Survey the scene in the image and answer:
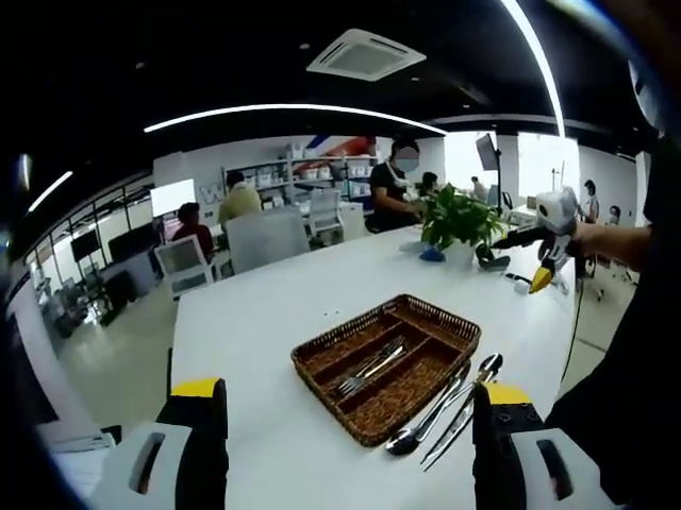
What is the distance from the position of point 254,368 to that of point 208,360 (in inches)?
5.72

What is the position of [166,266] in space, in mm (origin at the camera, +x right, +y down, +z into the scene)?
(-1600, -71, 1445)

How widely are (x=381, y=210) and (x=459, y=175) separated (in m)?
4.36

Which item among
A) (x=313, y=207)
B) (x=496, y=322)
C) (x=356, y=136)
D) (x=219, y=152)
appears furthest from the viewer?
(x=356, y=136)

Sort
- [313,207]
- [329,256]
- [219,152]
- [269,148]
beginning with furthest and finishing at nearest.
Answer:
[269,148] → [219,152] → [313,207] → [329,256]

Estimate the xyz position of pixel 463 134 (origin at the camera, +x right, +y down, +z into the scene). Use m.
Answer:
(2.730, -3.456, 4.267)

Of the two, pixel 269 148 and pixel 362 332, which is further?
pixel 269 148

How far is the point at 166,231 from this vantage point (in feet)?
6.78

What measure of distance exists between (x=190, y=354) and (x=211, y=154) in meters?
4.53

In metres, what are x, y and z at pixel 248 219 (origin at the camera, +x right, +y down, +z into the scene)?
(-0.568, -0.300, 1.109)

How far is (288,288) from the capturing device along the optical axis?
0.81 metres

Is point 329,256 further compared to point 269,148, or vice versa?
point 269,148

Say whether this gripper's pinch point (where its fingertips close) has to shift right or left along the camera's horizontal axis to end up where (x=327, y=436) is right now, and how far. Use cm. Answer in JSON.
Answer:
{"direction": "left", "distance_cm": 4.0}

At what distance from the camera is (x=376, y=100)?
128.85 inches

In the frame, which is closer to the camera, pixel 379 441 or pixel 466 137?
pixel 379 441

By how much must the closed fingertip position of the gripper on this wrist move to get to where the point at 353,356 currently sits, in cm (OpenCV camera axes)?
(0.5, 11.8, 31.7)

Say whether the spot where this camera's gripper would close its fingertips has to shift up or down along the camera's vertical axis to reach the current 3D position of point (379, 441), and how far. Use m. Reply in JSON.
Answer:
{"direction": "down", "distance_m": 0.211}

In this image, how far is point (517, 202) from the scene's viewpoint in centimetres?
392.9

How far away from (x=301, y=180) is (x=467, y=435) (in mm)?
4736

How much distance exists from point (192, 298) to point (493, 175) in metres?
5.52

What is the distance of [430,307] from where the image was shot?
1.803ft

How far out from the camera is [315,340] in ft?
1.55

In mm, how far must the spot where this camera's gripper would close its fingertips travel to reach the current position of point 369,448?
273

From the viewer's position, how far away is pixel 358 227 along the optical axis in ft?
9.93

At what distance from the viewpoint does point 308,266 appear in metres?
1.00

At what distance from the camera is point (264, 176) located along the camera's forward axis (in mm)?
4000

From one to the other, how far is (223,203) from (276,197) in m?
2.67
